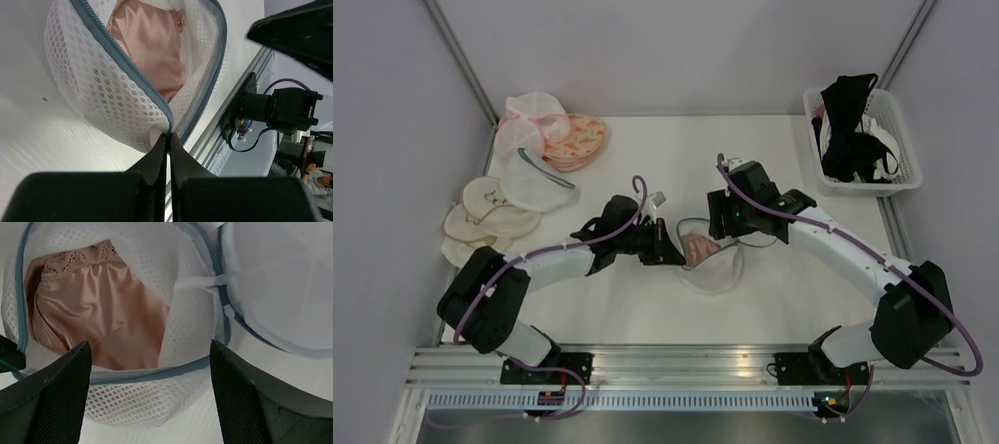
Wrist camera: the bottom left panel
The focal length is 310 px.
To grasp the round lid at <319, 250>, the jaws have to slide right.
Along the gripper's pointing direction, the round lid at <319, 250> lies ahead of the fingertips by 110 millimeters.
